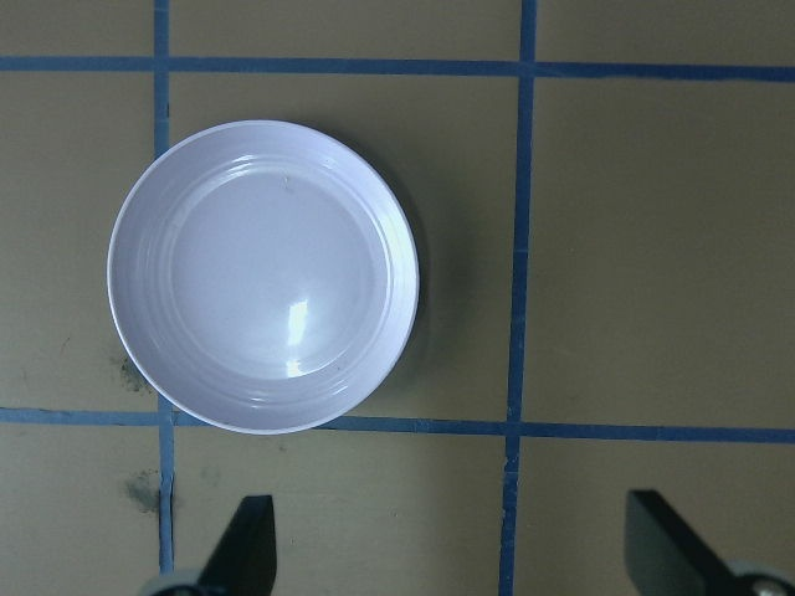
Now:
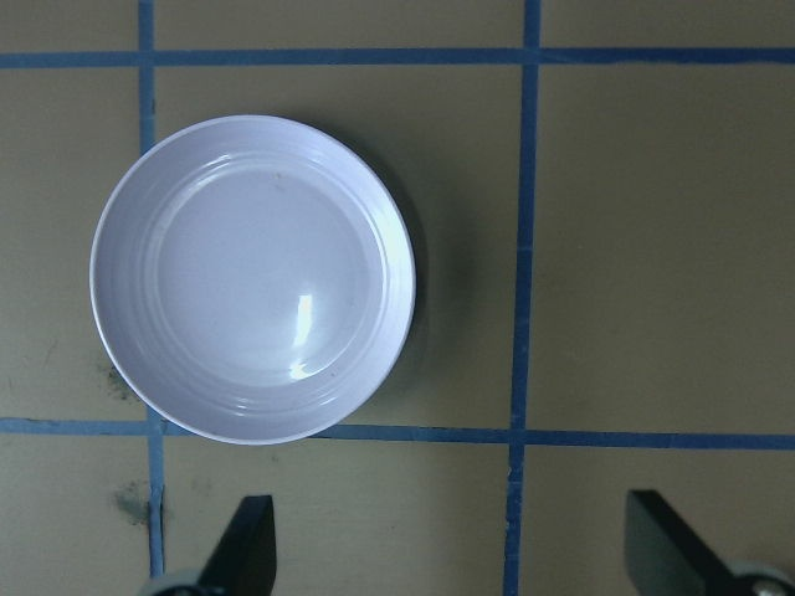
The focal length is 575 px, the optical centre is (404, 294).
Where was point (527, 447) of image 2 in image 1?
[522, 439]
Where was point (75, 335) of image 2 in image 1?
[89, 329]
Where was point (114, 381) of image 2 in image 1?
[127, 374]
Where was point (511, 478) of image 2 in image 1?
[507, 468]
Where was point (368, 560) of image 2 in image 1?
[370, 546]
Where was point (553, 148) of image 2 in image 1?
[549, 155]
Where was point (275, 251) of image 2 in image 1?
[284, 250]
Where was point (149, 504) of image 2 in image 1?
[160, 493]
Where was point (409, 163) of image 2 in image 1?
[413, 168]
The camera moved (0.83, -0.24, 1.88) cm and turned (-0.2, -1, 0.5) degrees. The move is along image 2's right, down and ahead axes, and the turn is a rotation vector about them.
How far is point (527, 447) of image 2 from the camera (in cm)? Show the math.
Match in image 1: (522, 439)
Lens distortion: small
With the camera's turn undone = (522, 439) rotated by (0.2, 1, -0.5) degrees = (534, 436)
Disparity in y = 436 - 447 = -11 px
Pixels from centre = 436 - 294 = 142 px
Depth = (focal length × move down - pixels from centre × move ahead) / disparity = (575 × (-0.24) - 142 × 1.88) / (-11) = (-138 - 266.96) / (-11) = -404.96 / (-11) = 36.8 cm
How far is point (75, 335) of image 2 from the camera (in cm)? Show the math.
Match in image 1: (89, 329)
Lens distortion: small
With the camera's turn undone = (89, 329) rotated by (0.2, 1, -0.5) degrees = (102, 329)
Disparity in x = 102 - 75 = 27 px
Pixels from centre = 102 - 404 = -302 px
Depth = (focal length × move right - pixels from centre × move ahead) / disparity = (575 × 0.83 - (-302) × 1.88) / 27 = (477.25 - (-567.76)) / 27 = 1045.01 / 27 = 38.7 cm
